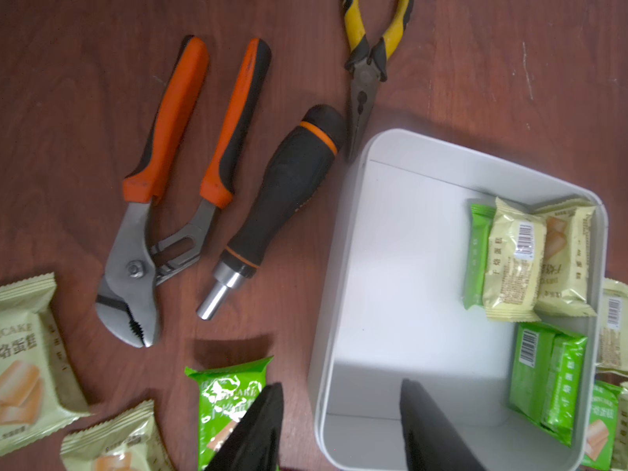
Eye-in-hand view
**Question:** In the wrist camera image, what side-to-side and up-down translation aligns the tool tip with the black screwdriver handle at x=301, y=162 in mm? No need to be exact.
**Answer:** left by 28 millimetres, up by 53 millimetres

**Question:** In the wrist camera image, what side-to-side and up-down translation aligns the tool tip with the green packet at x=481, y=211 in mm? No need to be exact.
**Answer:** right by 114 millimetres, up by 9 millimetres

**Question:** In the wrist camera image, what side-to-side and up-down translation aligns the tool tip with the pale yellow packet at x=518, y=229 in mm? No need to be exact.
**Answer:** right by 131 millimetres, up by 5 millimetres

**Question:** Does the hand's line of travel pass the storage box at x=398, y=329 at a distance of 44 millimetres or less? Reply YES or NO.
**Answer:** NO

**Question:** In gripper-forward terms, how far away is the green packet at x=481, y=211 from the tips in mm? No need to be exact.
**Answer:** 143 millimetres

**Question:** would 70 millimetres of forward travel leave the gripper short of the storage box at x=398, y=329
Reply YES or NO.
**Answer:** YES

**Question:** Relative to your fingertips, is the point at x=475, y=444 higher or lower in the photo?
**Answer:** lower

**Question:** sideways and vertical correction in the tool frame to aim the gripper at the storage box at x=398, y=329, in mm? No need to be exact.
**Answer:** right by 43 millimetres, down by 67 millimetres

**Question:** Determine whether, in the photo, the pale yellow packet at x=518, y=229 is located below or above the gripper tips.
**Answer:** above

